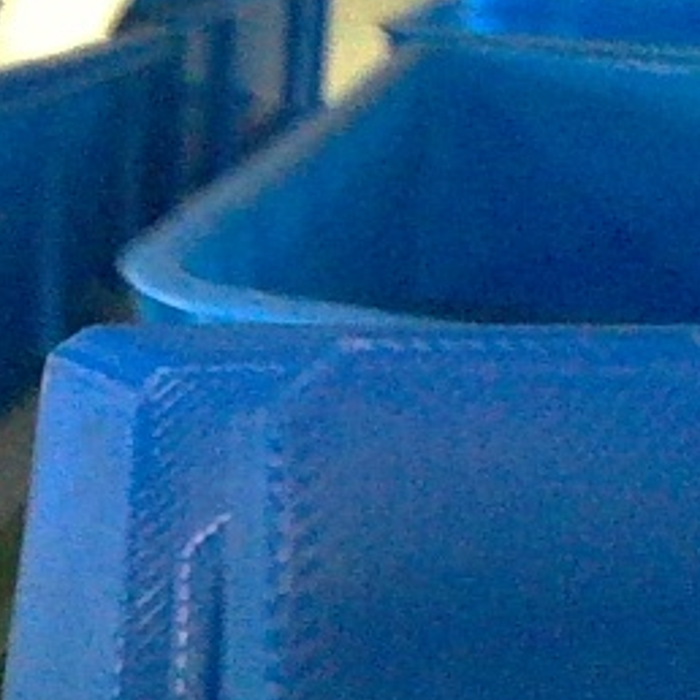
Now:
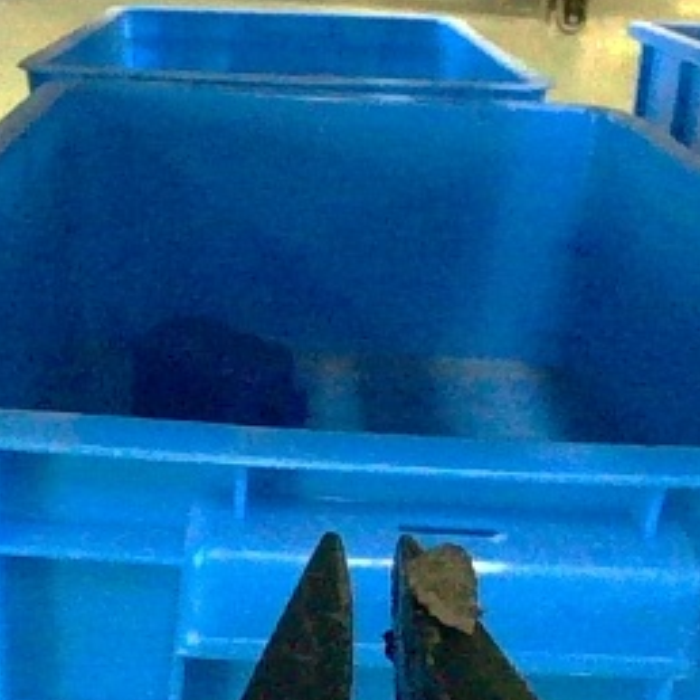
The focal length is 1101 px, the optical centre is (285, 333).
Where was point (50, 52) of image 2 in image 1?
[410, 15]
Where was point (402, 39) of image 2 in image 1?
out of view
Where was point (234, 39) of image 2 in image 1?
[584, 11]
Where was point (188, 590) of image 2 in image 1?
hidden
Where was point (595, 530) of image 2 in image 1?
out of view
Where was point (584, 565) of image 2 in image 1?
out of view
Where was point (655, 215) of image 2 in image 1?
out of view
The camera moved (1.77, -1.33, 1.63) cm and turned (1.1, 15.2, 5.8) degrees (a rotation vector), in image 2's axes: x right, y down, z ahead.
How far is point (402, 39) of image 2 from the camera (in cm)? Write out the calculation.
Same point in image 1: out of view, so can't triangulate
Depth by eye ≈ 101.1 cm
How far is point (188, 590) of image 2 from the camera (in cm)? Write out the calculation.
Same point in image 1: hidden, so can't triangulate
Depth by eye ≈ 21.6 cm
